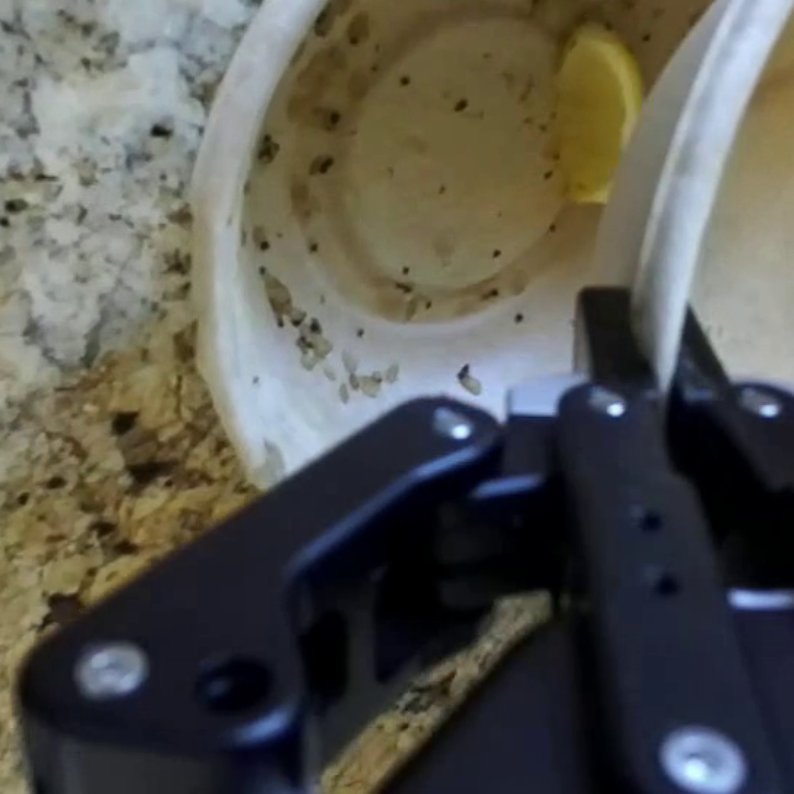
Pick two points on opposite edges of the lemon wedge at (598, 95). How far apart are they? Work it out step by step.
Real size ≈ 5.4 cm
Edge pixels: (598, 25), (598, 205)
Size in pixels = 205 - 25 = 180 px
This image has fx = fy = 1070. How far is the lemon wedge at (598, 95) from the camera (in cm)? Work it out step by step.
Depth = focal length * real size / size in pixels = 1070 * 5.4 / 180 = 32.1 cm
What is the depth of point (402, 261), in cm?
31.0
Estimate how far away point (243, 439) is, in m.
0.23
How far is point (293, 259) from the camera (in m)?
0.29
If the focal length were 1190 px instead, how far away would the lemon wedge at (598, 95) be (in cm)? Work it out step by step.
Depth = focal length * real size / size in pixels = 1190 * 5.4 / 180 = 35.7 cm
